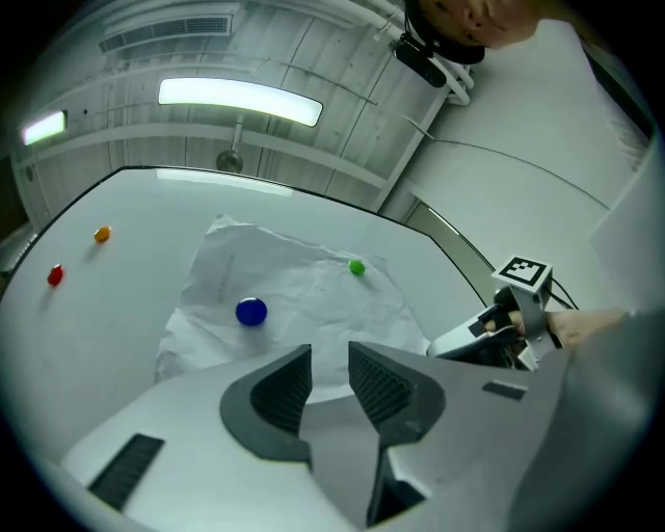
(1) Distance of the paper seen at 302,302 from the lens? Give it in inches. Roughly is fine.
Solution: 7 inches.
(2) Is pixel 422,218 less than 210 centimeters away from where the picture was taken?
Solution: Yes.
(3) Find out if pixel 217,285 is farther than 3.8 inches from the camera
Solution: Yes.
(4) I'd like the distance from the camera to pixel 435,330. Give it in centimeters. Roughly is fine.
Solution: 23 centimeters.
